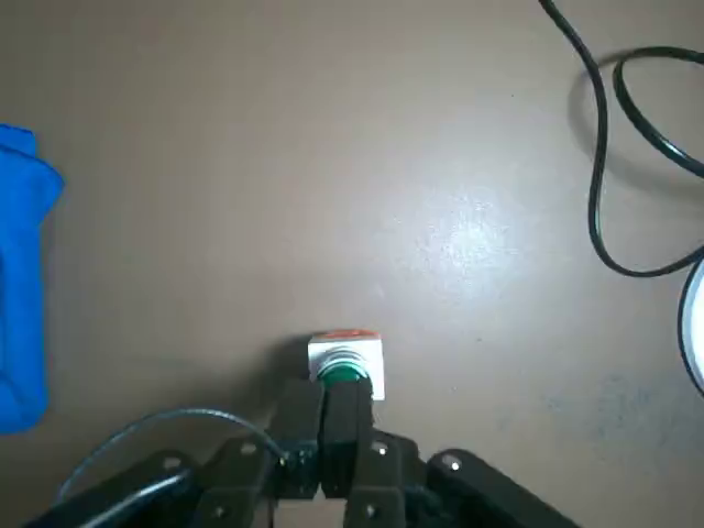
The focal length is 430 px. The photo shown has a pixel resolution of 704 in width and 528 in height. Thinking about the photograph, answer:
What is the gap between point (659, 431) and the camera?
259 mm

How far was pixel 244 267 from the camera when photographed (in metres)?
0.254

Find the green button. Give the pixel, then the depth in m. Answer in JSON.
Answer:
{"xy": [344, 367], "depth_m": 0.185}

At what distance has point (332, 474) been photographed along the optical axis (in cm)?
10.9

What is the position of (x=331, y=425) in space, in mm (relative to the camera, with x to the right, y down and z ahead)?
(-6, 42, 114)

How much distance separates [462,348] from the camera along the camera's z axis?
10.09 inches

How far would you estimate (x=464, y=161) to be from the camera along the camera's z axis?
251 millimetres

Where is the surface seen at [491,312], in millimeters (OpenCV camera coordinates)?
(82, 27, 255)

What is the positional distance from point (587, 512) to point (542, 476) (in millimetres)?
36

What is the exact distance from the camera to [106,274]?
0.254m

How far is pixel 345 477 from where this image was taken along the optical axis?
0.110 metres

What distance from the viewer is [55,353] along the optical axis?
256 mm

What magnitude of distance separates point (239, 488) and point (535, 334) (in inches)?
8.57

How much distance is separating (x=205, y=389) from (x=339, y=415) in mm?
166

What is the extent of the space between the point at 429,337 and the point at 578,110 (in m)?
0.161
